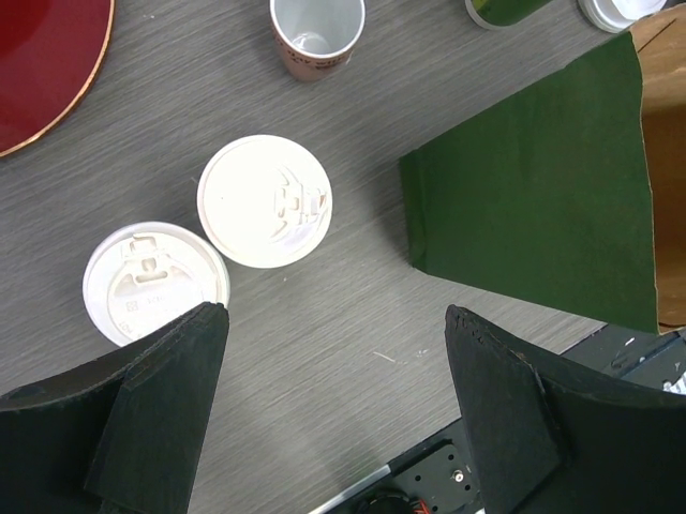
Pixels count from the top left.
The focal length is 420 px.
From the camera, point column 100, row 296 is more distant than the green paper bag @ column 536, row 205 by 5.4cm.
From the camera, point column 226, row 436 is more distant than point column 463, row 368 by 27.3cm.
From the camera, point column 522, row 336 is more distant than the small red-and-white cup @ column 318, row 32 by 6.7cm.
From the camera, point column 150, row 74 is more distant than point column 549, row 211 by 16.6cm.
